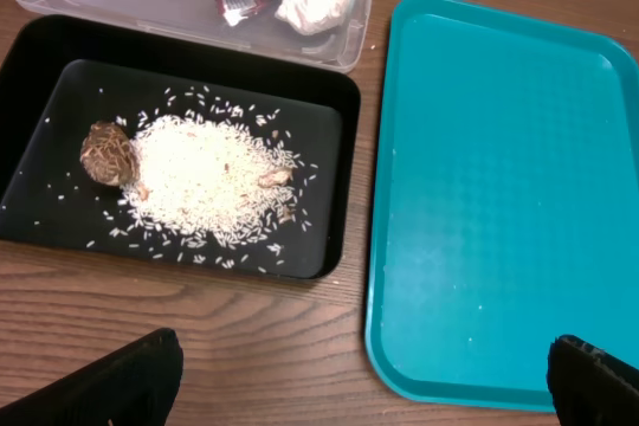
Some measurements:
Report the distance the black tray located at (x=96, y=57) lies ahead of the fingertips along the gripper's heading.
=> Roughly 28.9 cm ahead of the tips.
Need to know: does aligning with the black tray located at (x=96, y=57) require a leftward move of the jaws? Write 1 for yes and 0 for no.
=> 1
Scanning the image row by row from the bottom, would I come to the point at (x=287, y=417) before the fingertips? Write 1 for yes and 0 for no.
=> 1.
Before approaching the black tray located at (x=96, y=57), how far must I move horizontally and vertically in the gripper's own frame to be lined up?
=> Move 23.8 cm left and 4.9 cm up.
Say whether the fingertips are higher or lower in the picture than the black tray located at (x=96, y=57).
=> The fingertips are lower in the picture.
